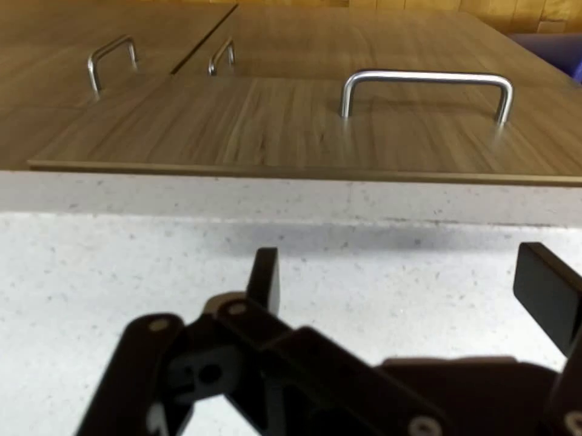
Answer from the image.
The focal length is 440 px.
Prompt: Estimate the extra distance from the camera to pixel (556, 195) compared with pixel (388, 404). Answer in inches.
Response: 5.1

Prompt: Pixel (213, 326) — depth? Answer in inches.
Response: 4.5

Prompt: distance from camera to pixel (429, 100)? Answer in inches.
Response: 12.5

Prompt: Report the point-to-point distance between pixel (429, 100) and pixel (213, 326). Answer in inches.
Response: 10.3

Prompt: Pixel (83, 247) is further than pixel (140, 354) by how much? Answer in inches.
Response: 3.9

